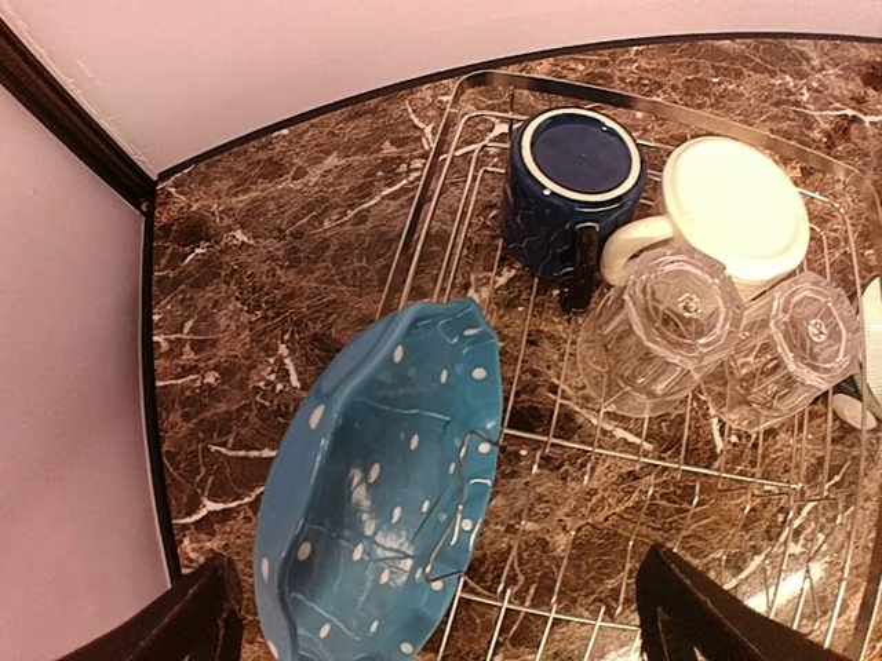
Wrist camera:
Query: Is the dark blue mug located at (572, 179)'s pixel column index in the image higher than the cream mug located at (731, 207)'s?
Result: no
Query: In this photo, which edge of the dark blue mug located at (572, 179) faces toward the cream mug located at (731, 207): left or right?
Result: right
